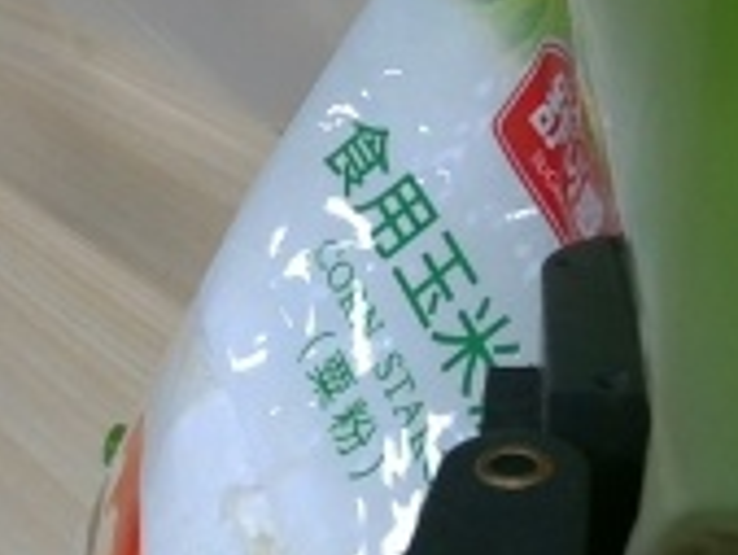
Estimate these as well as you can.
The depth at pixel (155,102) is 11.8 inches.
The distance from the camera to pixel (150,2) is 8.8 inches.
In the comparison between pixel (85,364) and pixel (683,517), the closer to the camera is pixel (683,517).
Looking at pixel (67,264) and pixel (539,443), the camera sits closer to pixel (539,443).
The distance between the lens and pixel (115,150) is 11.6 inches.
The distance of pixel (85,364) from pixel (115,150) is about 2.7 inches.
